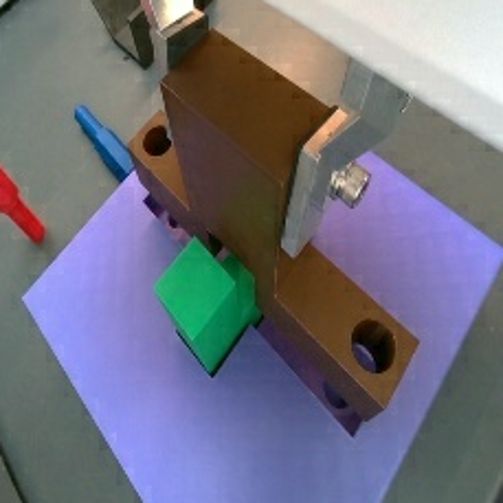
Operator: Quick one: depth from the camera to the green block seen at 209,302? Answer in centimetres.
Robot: 16.9 cm
